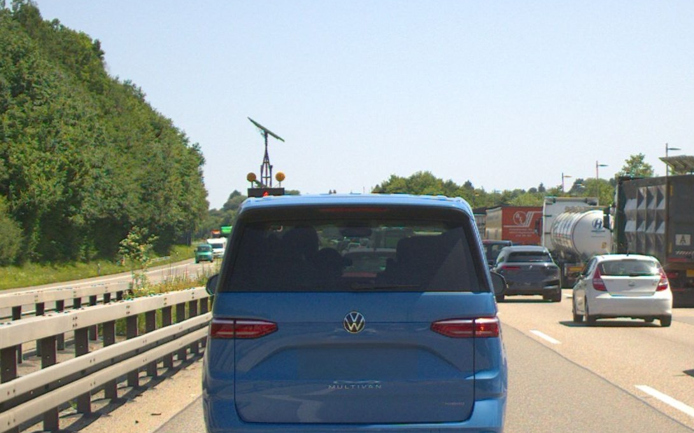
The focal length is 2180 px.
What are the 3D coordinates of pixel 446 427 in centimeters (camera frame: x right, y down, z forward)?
(58, 123, 1276)

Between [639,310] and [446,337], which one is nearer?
[446,337]

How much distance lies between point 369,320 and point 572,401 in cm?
909

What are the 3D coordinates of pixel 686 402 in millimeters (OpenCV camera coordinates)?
(3372, 1835, 21544)

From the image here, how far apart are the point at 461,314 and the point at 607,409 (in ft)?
27.3

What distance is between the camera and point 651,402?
21.7 metres

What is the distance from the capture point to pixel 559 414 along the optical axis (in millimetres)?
20133

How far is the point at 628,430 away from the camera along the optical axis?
18.2 m

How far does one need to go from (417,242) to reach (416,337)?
0.56 m

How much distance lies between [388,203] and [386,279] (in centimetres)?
53

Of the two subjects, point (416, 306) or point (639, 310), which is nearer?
point (416, 306)

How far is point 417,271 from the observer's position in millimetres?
12988

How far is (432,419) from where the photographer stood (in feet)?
41.9

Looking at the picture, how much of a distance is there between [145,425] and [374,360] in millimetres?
6556

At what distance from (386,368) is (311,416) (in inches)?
20.7

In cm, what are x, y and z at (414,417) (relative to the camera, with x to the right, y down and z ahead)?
(40, 117, 1277)

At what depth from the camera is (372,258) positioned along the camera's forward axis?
13030 mm

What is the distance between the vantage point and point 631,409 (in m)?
20.6

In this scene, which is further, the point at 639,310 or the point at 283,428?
the point at 639,310

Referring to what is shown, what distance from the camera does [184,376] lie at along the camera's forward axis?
84.8 ft

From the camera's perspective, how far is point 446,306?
12790 mm
